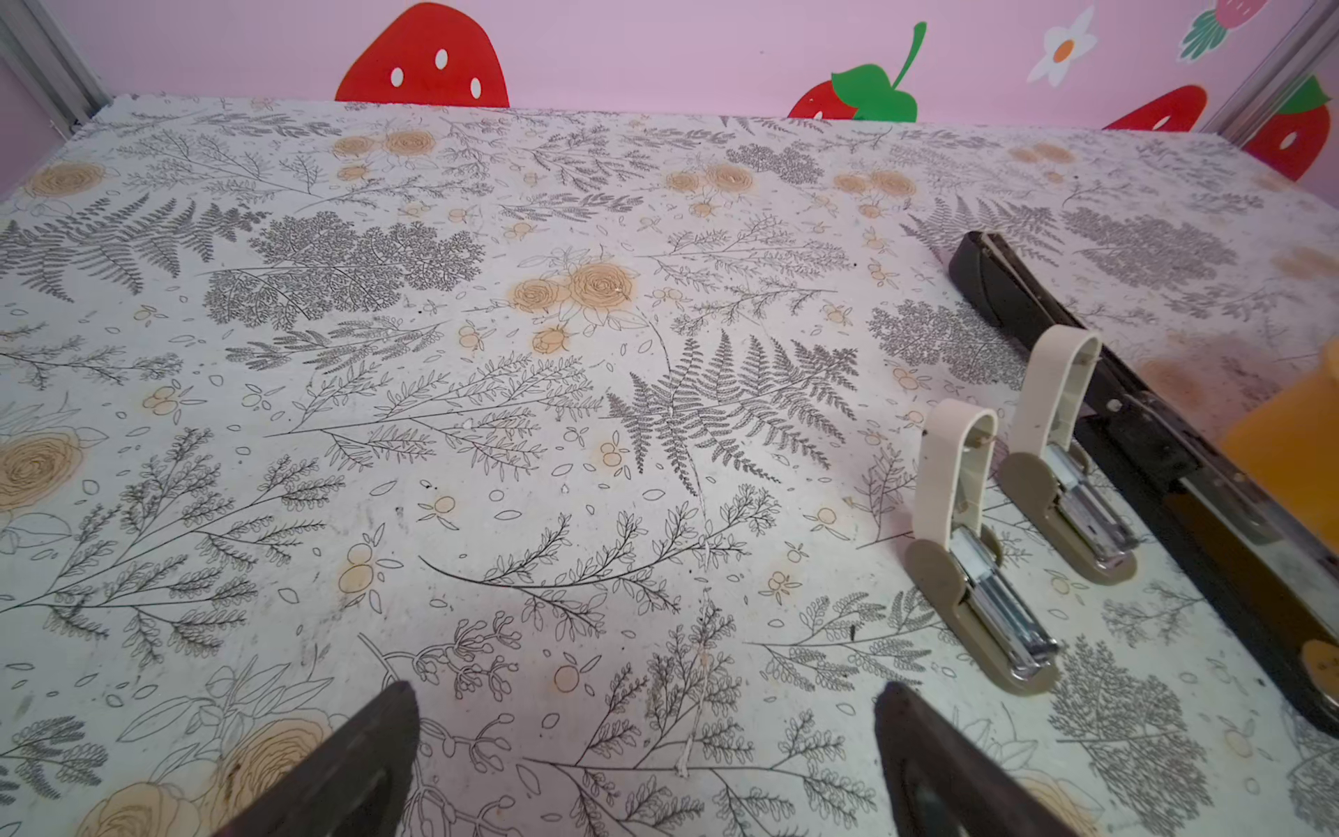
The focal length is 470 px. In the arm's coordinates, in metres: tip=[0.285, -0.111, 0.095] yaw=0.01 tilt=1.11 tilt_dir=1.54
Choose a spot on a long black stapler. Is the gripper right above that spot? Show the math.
Long black stapler: pixel (1141, 451)
Going straight down, the gripper lands at: (627, 756)
Error right in the image ~ 0.261 m
Error up in the image ~ 0.120 m
Image right, in the arm's axes = (cos(yaw), sin(yaw)) = (cos(0.01), sin(0.01)) = (1.000, 0.010)
Image up, in the arm's axes = (-sin(yaw), cos(yaw)) = (-0.010, 1.000)
Move = error right * image right + error up * image up = 0.261 * (1.000, 0.010) + 0.120 * (-0.010, 1.000) = (0.260, 0.123) m
Target = tip + move = (0.285, -0.111) + (0.260, 0.123) = (0.545, 0.012) m
Distance to move = sqrt(0.260**2 + 0.123**2) = 0.288 m
Lined up (within 0.02 m)? 0.288 >= 0.02, so no
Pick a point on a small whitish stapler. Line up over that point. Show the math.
Small whitish stapler: pixel (955, 556)
Going straight down, the gripper lands at: (627, 756)
Error right in the image ~ 0.134 m
Error up in the image ~ 0.062 m
Image right, in the arm's axes = (cos(yaw), sin(yaw)) = (cos(0.01), sin(0.01)) = (1.000, 0.010)
Image up, in the arm's axes = (-sin(yaw), cos(yaw)) = (-0.010, 1.000)
Move = error right * image right + error up * image up = 0.134 * (1.000, 0.010) + 0.062 * (-0.010, 1.000) = (0.133, 0.063) m
Target = tip + move = (0.285, -0.111) + (0.133, 0.063) = (0.418, -0.048) m
Distance to move = sqrt(0.133**2 + 0.063**2) = 0.147 m
Already lined up (within 0.02 m)? 0.147 >= 0.02, so no
